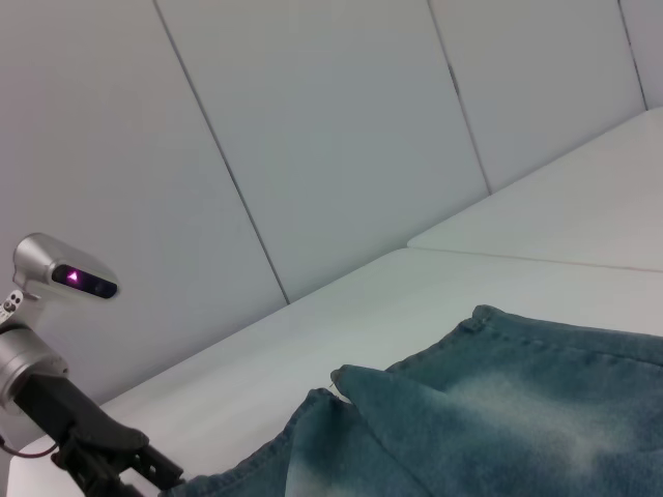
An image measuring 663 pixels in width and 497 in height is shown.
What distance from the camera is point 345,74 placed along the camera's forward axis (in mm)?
904

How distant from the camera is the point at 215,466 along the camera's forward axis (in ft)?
1.754

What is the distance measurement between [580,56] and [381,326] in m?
0.688

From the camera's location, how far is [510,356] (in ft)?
1.674

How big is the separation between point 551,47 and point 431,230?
383 mm

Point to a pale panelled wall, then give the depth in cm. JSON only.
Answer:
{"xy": [342, 136], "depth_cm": 91.4}

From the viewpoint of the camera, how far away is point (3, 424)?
0.762 meters

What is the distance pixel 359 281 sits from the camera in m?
0.875

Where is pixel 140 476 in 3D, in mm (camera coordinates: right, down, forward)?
(-176, 202, 564)

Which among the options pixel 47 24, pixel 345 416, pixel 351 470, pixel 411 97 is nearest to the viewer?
pixel 351 470

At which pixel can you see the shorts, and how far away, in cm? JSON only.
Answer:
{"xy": [497, 415], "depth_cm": 41.6}

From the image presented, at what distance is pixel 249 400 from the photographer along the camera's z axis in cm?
63.8

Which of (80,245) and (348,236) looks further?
(348,236)

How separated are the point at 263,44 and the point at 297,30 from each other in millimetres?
54

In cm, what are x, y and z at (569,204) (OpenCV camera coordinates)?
(30.8, -6.1, 84.0)

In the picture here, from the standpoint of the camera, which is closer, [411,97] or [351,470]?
[351,470]

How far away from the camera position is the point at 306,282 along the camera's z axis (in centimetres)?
91.7

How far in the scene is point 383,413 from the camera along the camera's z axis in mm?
463

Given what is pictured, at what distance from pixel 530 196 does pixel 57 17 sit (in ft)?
2.226
